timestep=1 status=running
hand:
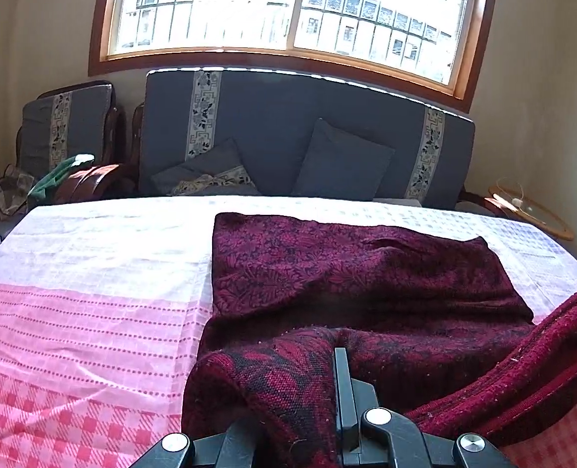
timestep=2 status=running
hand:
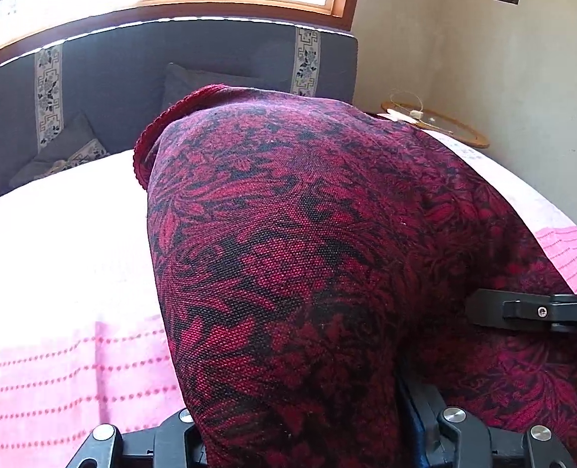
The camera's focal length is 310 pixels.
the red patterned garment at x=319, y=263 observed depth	7 centimetres
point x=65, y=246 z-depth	23 centimetres
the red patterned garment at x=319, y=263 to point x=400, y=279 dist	3 centimetres
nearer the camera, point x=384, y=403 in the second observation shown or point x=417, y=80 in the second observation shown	point x=384, y=403 in the second observation shown
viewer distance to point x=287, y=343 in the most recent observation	7 centimetres
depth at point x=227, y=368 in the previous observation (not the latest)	8 centimetres
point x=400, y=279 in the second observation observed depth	9 centimetres
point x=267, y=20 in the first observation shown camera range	135 centimetres
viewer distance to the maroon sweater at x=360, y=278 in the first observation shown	31 centimetres
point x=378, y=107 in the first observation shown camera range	123 centimetres
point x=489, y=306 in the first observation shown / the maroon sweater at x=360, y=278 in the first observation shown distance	18 centimetres
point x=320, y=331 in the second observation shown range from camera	7 centimetres
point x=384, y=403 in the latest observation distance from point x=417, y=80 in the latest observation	196 centimetres
